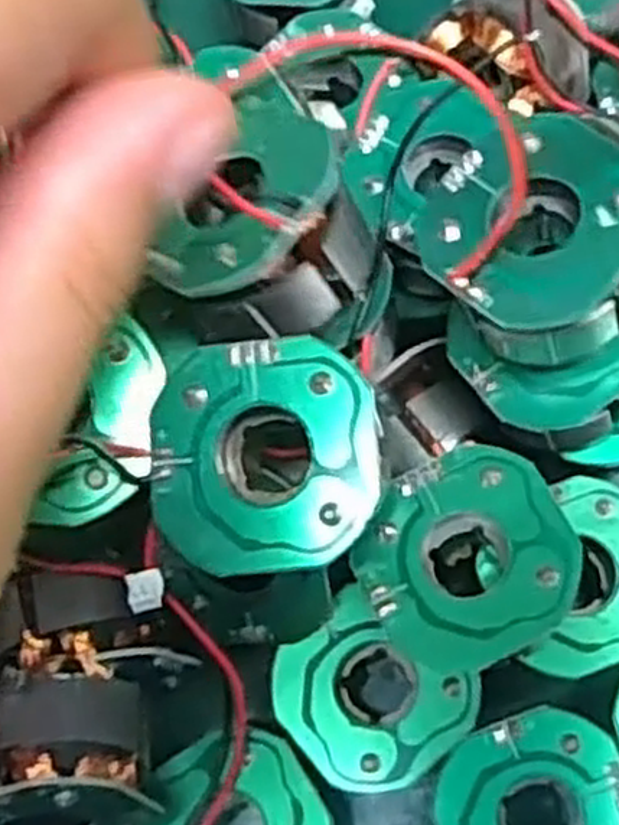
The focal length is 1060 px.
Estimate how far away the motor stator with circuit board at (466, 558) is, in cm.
16.0
